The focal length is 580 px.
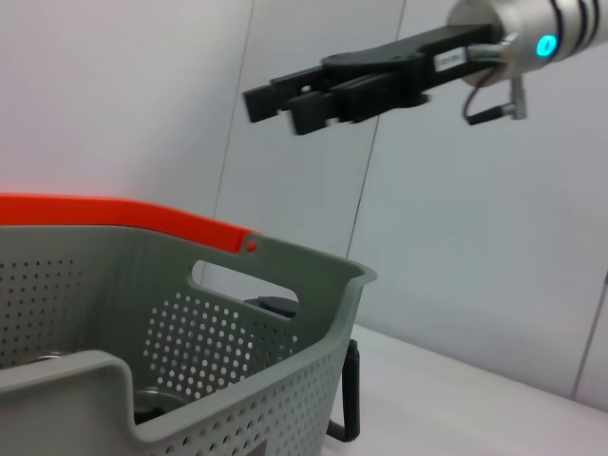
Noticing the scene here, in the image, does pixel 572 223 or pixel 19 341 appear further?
pixel 572 223

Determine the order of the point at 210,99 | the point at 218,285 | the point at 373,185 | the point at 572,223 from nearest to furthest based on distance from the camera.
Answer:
the point at 210,99
the point at 218,285
the point at 572,223
the point at 373,185

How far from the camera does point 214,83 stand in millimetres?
601

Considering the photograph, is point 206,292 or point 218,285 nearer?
point 206,292

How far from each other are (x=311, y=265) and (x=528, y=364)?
528 mm

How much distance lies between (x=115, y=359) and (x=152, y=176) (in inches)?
15.30

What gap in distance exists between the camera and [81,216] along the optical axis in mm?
476

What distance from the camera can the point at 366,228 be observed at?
0.956m

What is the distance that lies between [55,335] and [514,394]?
592 millimetres

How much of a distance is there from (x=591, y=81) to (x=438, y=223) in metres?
0.285

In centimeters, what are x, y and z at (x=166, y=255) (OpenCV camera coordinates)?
(-11.6, 2.1, 51.5)

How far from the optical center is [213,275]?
2.217 ft

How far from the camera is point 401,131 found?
0.921 metres

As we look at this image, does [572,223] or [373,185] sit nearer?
[572,223]

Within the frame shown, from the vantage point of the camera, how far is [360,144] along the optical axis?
0.932m

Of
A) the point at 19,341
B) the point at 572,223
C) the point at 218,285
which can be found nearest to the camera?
the point at 19,341

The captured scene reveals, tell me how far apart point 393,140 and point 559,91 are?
244mm

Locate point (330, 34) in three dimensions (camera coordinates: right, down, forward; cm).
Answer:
(4.3, -26.4, 78.0)

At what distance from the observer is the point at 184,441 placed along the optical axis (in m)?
0.245

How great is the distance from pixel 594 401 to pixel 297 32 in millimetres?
637

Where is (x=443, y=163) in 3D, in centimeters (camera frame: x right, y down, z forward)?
(22.4, -10.4, 89.3)

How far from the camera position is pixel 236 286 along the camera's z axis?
73.2cm

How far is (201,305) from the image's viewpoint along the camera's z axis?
0.506 meters
